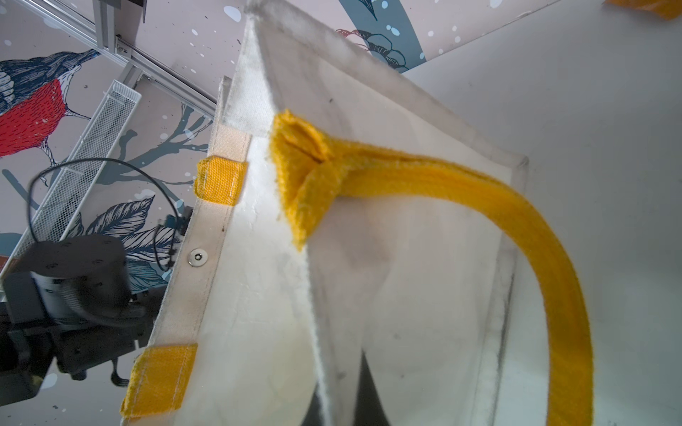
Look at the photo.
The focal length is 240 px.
Can you tell how far pixel (258, 194) is from the camera? Report lengths in mm. No need to be exact.
234 millimetres.
depth of pixel (609, 224)
Report lengths in mm. No need to be exact.
186 millimetres.
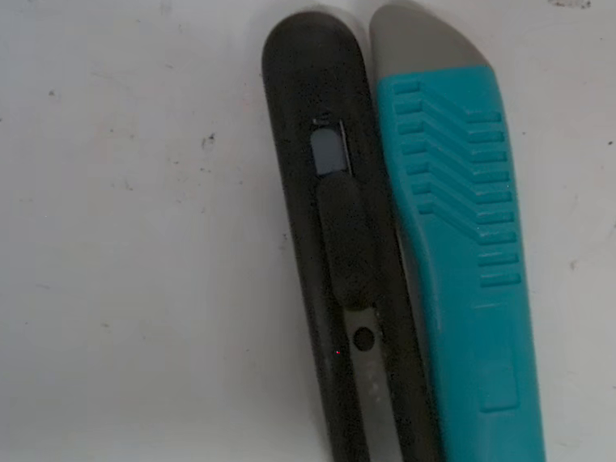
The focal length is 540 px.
Can you tell how far pixel (460, 143) is from the camera? Report lengths in mm. No need to be exact.
139 millimetres.
depth of pixel (488, 279)
Report lengths in mm. No need to be exact.
138 millimetres.
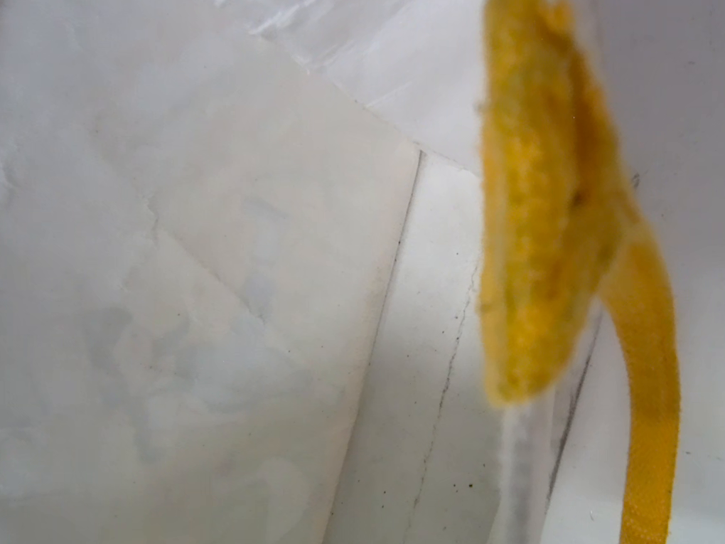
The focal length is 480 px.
Can you tell how far pixel (124, 303) is from the camera? Report lengths in mm. No need to be exact.
218 millimetres.
depth of pixel (112, 112)
Report lengths in mm. No need to be exact.
192 millimetres.
